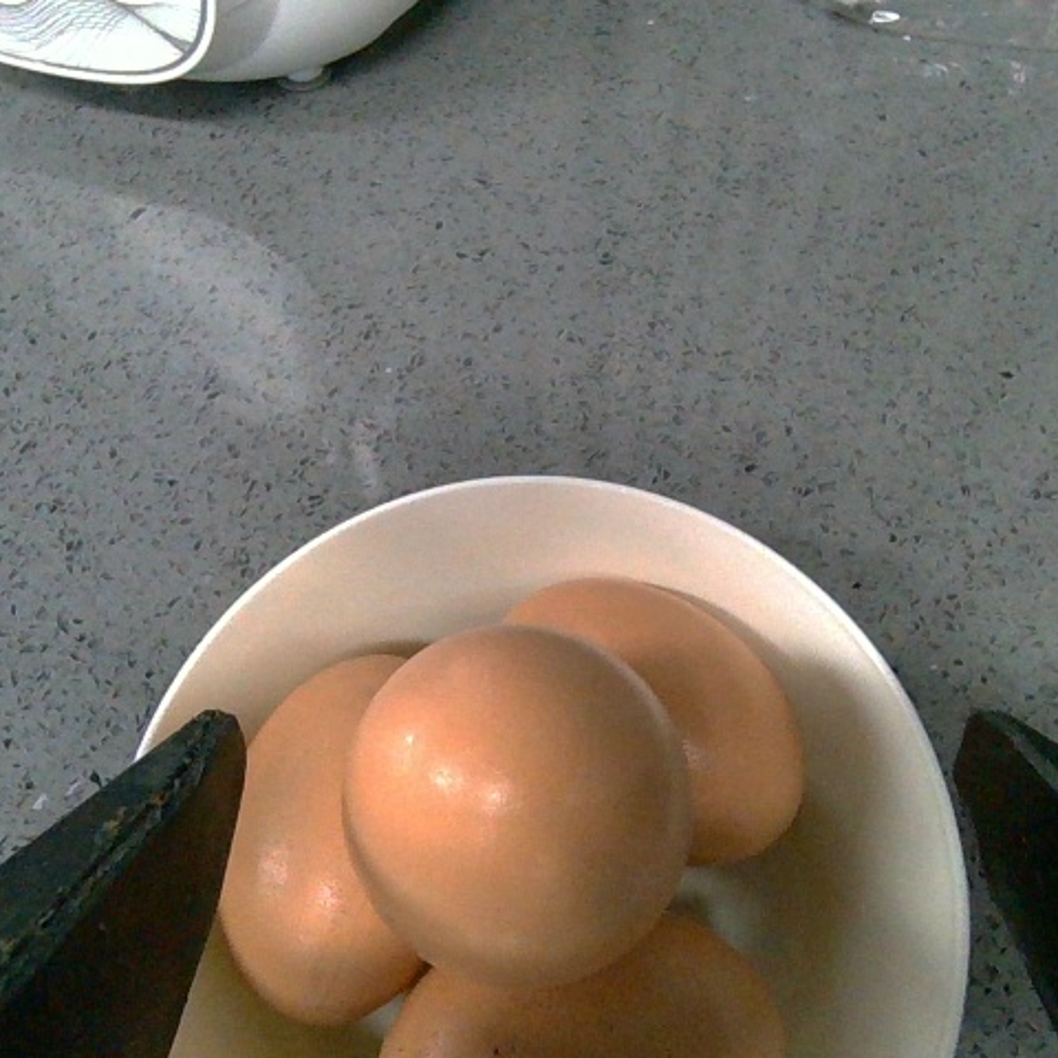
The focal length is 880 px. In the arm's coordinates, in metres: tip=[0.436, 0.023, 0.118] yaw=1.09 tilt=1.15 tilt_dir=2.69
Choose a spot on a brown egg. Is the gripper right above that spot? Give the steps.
Brown egg: pixel (521, 783)
Where the gripper would land: (584, 736)
Error right in the picture ≈ -0.007 m
Error up in the picture ≈ -0.008 m
Picture right, in the arm's axes = (cos(yaw), sin(yaw)) = (cos(1.09), sin(1.09)) = (0.462, 0.887)
Picture up, in the arm's axes = (-sin(yaw), cos(yaw)) = (-0.887, 0.462)
Move = error right × picture right + error up × picture up = -0.007 × (0.462, 0.887) + (-0.008) × (-0.887, 0.462) = (0.004, -0.010) m
New position = tip + move = (0.436, 0.023) + (0.004, -0.010) = (0.440, 0.013) m
Length of the move = √(0.004² + (-0.010)²) = 0.011 m
Lined up (within 0.02 m)? 0.011 < 0.02, so yes
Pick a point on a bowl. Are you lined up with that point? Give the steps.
Bowl: pixel (428, 571)
Where the gripper would land: (584, 736)
Error right in the picture ≈ -0.026 m
Error up in the picture ≈ 0.044 m
Picture right, in the arm's axes = (cos(yaw), sin(yaw)) = (cos(1.09), sin(1.09)) = (0.462, 0.887)
Picture up, in the arm's axes = (-sin(yaw), cos(yaw)) = (-0.887, 0.462)
Move = error right × picture right + error up × picture up = -0.026 × (0.462, 0.887) + 0.044 × (-0.887, 0.462) = (-0.051, -0.003) m
New position = tip + move = (0.436, 0.023) + (-0.051, -0.003) = (0.385, 0.020) m
Length of the move = √((-0.051)² + (-0.003)²) = 0.051 m
Lined up (within 0.02 m)? 0.051 ≥ 0.02, so no
